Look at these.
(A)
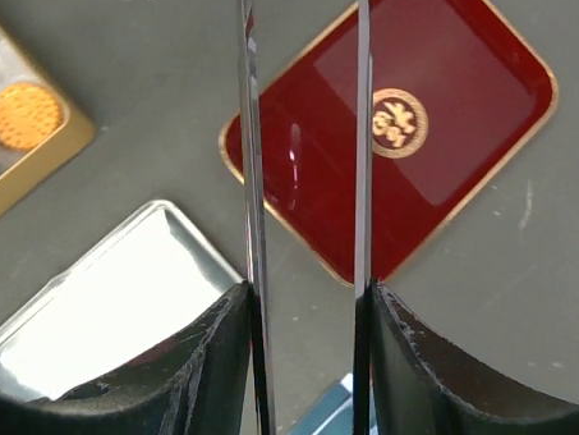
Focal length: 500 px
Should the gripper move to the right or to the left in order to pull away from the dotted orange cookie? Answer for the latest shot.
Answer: right
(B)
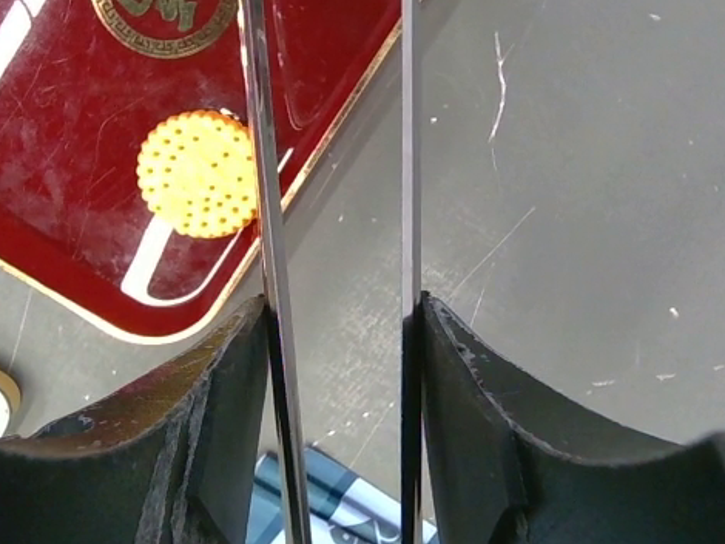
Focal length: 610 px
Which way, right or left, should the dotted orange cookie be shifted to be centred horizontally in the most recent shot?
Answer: right
